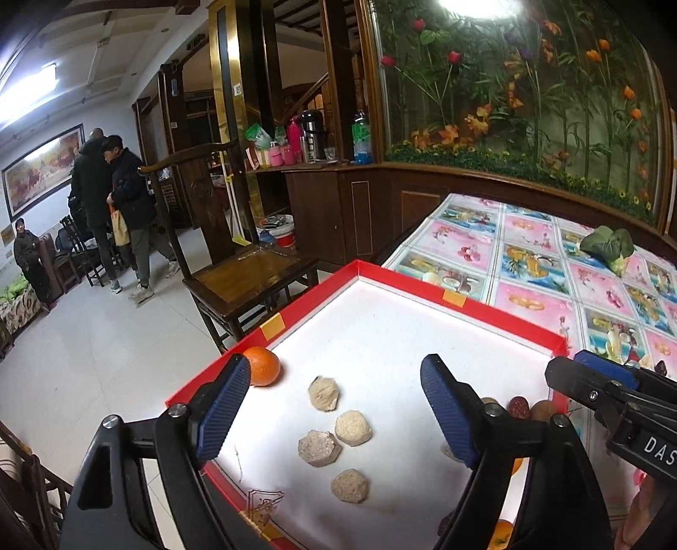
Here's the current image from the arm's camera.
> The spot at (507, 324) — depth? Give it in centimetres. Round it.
22 centimetres
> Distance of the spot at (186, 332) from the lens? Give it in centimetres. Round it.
138 centimetres
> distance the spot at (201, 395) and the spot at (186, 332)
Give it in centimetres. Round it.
158 centimetres
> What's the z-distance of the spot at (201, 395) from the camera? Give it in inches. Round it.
3 inches
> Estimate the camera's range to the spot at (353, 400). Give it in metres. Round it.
0.19 metres
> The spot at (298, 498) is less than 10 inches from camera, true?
yes
